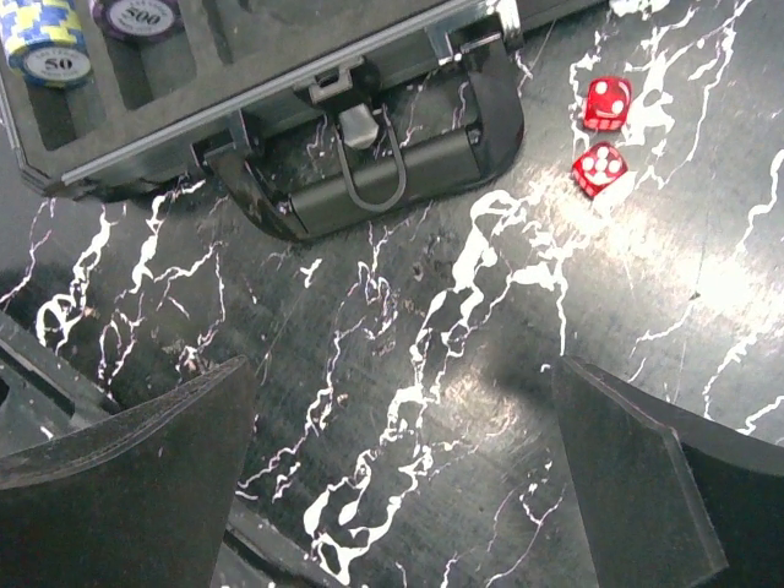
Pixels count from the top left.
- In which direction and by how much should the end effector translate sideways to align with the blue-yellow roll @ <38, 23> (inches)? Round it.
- 6 in left
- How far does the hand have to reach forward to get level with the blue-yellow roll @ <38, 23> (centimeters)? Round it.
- Approx. 17 cm
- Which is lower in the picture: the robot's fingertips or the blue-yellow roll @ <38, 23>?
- The robot's fingertips
